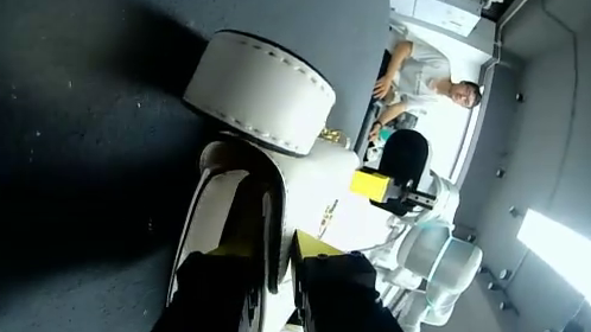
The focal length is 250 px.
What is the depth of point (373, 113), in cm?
113.8
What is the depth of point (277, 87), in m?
0.062
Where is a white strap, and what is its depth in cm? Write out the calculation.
Pixel: (248, 83)
Endpoints: (241, 131), (284, 51)
Span in pixels = √((284 - 241)² + (131 - 51)²) = 91 px
True span ≈ 2.3 cm
Distance = focal length · true span / span in pixels = 250 · 2.3 / 91 = 6.3 cm
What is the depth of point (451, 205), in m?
0.386
